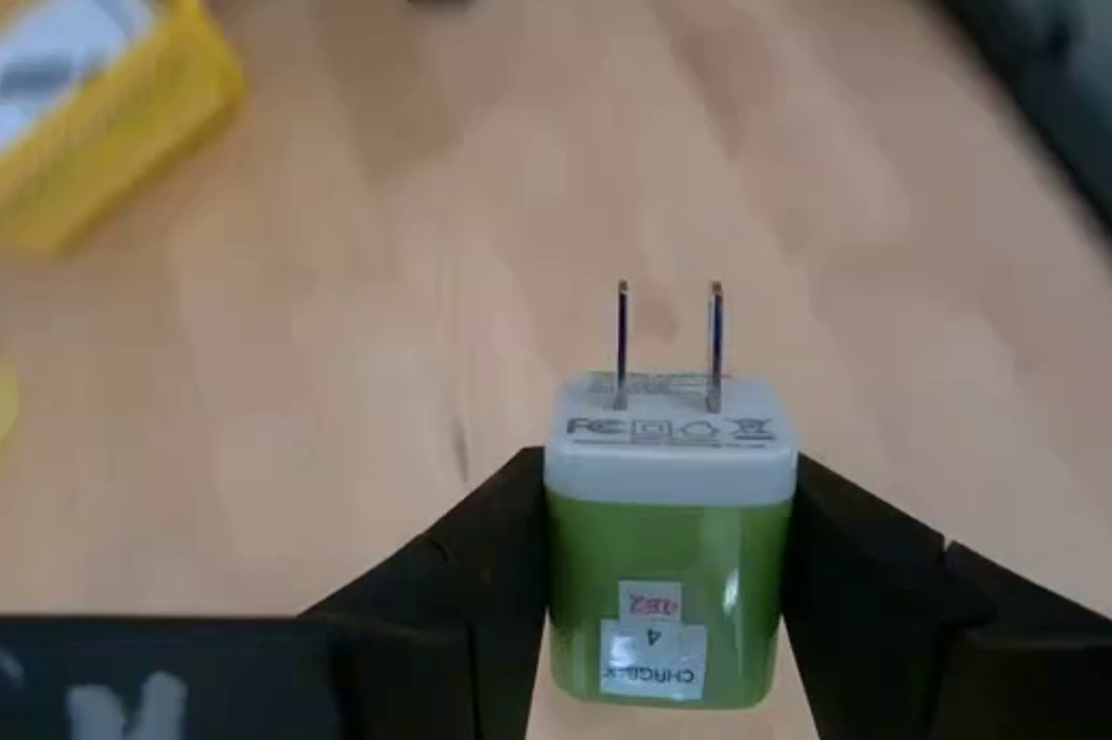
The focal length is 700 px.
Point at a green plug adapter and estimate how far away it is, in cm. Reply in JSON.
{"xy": [668, 464], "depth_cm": 8.0}
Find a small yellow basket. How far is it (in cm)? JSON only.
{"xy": [149, 108], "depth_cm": 29.3}
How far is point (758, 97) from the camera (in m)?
0.27
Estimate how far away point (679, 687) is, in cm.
8.8
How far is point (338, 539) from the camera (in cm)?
25.6
